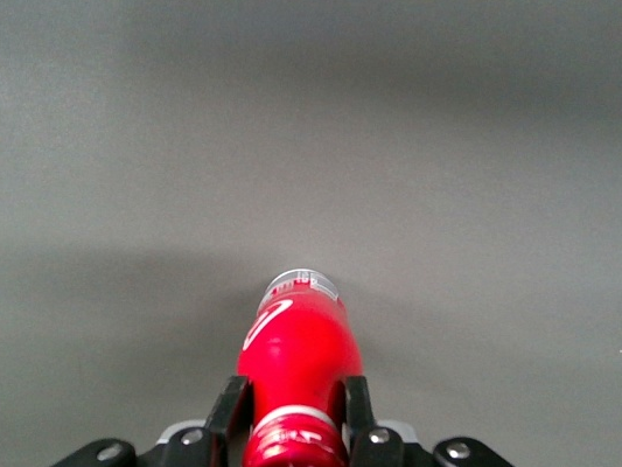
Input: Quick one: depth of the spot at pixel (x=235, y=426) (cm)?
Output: 12.6 cm
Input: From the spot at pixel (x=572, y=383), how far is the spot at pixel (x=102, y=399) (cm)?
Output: 30.0 cm
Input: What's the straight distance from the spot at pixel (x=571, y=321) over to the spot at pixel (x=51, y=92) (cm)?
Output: 34.2 cm
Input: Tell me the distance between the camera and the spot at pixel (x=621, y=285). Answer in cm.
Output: 28.1 cm
